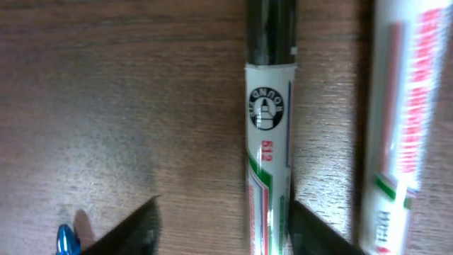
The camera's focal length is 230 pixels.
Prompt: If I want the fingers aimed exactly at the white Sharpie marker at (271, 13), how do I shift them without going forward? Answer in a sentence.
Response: The planar move that aligns the end effector with the white Sharpie marker at (271, 13) is 14 mm right and 73 mm up.

